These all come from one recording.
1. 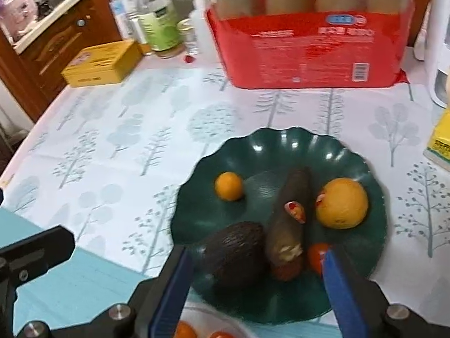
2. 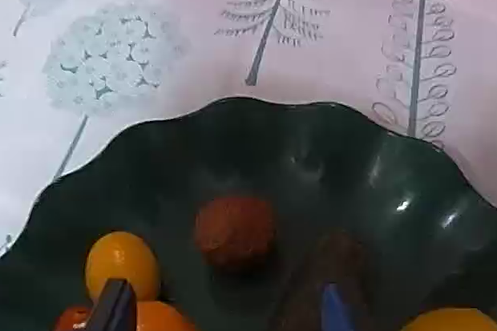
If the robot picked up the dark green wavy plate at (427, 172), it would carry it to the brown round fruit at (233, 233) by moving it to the left in the frame.
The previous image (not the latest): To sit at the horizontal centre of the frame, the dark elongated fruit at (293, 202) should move left.
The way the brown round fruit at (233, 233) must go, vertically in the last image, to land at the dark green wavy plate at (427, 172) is up.
